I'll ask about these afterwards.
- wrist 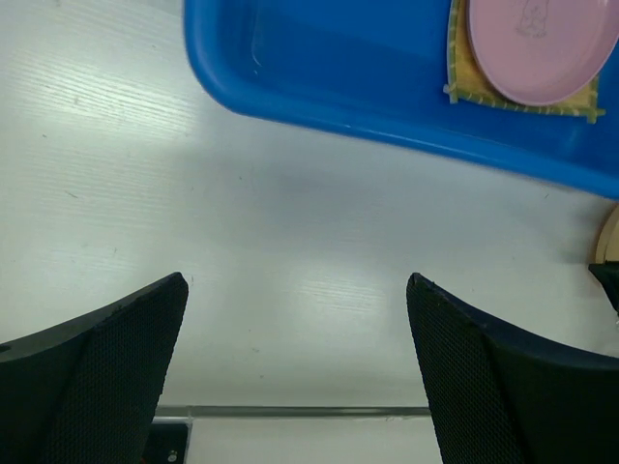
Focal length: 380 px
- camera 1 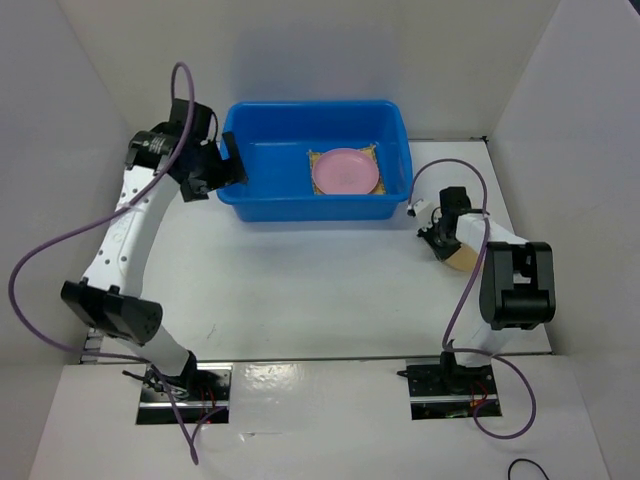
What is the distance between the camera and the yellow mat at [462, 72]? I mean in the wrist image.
0.411 m

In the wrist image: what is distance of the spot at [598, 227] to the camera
0.549 m

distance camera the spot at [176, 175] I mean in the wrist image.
0.387 m

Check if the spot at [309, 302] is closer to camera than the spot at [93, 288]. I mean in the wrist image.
No

